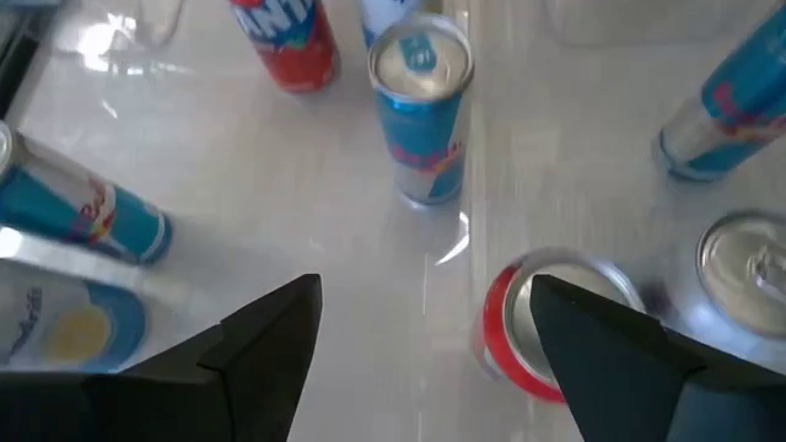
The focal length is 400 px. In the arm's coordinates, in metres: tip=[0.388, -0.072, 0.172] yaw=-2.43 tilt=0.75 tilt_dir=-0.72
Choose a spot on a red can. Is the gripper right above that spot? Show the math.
Red can: pixel (498, 327)
Where the gripper would land: (446, 350)
Offset right in the picture ≈ 0.024 m
Offset up in the picture ≈ -0.001 m
Picture right, in the arm's axes = (cos(yaw), sin(yaw)) = (cos(-2.43), sin(-2.43)) = (-0.757, -0.653)
Picture up, in the arm's axes = (-sin(yaw), cos(yaw)) = (0.653, -0.757)
Move = offset right × picture right + offset up × picture up = 0.024 × (-0.757, -0.653) + (-0.001) × (0.653, -0.757) = (-0.019, -0.015) m
Target = tip + move = (0.388, -0.072) + (-0.019, -0.015) = (0.369, -0.087) m
Distance to move = √((-0.019)² + (-0.015)²) = 0.024 m
Lined up (within 0.02 m)? 0.024 ≥ 0.02, so no
